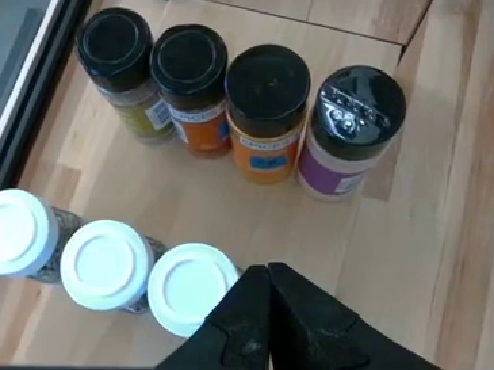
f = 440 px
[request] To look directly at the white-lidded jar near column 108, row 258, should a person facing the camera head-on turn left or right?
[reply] Right.
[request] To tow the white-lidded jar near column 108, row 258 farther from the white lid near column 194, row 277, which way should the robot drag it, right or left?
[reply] Left.
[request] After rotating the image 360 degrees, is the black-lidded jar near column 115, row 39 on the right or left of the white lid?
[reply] Left.
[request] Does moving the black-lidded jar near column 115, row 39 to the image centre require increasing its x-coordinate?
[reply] Yes.
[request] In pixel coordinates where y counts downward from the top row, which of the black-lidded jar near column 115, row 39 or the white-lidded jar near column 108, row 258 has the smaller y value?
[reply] The black-lidded jar.
